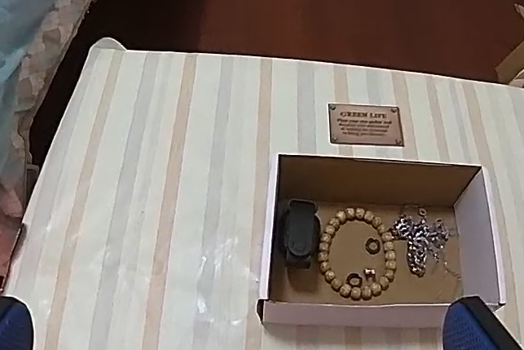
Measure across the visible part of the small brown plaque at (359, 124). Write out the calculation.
Physical size ≈ 7.5 cm
Endpoints: (329, 123), (401, 127)
Apparent size = sqrt((401 - 329)^2 + (127 - 123)^2) = 72 px
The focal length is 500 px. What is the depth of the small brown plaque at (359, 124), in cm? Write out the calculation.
Distance = focal length * physical size / apparent size = 500 * 7.5 / 72 = 52.1 cm
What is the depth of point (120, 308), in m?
0.40
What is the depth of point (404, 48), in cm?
117.0
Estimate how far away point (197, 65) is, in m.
0.54
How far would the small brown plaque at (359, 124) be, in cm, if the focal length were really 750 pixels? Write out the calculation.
Distance = focal length * physical size / apparent size = 750 * 7.5 / 72 = 78.1 cm
